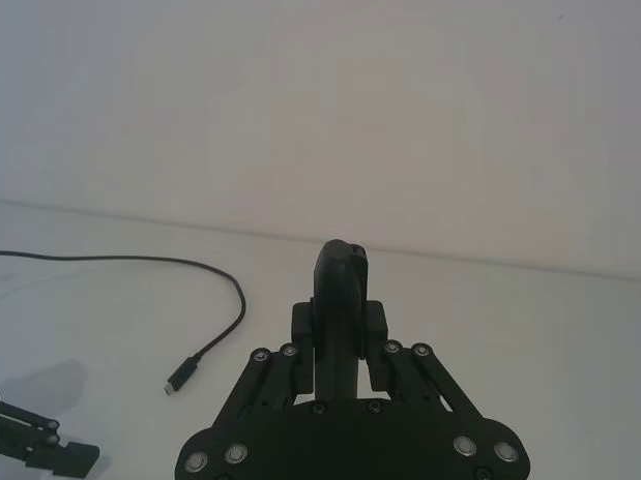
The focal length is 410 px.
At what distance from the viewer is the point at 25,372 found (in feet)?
1.054

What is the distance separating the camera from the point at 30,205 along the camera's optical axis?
68.7cm

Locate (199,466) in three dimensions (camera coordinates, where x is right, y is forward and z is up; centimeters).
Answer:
(-2.9, 9.6, -5.4)

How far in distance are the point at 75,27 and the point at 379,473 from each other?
673mm

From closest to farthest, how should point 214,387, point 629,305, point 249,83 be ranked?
point 214,387, point 629,305, point 249,83

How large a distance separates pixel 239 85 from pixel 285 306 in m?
0.309

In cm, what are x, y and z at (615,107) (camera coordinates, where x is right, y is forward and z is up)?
(32.3, 44.0, 14.6)

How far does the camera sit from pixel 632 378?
12.91 inches

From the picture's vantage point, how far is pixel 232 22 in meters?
0.502

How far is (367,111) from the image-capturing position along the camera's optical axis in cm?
51.0

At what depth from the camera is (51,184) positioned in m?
0.690

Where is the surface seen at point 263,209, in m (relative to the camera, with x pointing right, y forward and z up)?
(-0.085, 0.610, 0.046)

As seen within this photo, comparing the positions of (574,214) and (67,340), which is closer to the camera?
(67,340)

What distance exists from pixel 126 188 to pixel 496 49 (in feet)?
1.853

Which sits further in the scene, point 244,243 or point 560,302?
point 244,243

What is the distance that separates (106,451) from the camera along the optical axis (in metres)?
0.262

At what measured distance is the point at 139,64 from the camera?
1.823 feet

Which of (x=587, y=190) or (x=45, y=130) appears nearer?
(x=587, y=190)

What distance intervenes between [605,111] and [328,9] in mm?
331

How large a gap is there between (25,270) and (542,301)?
0.575 m

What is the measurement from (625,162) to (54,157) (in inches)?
32.06

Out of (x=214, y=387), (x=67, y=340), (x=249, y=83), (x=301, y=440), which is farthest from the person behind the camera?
(x=249, y=83)

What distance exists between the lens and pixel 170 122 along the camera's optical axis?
1.914 feet
